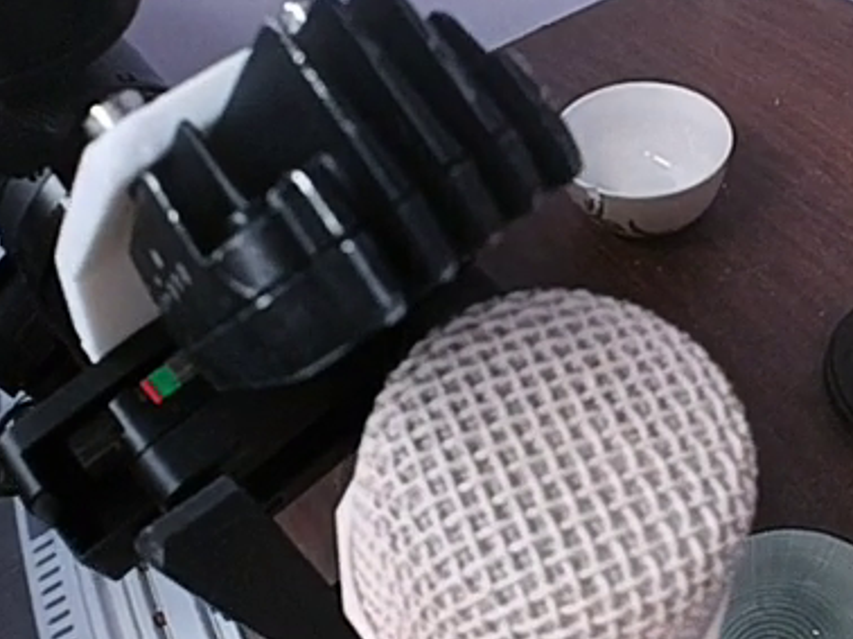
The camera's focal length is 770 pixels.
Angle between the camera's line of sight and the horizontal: 49 degrees
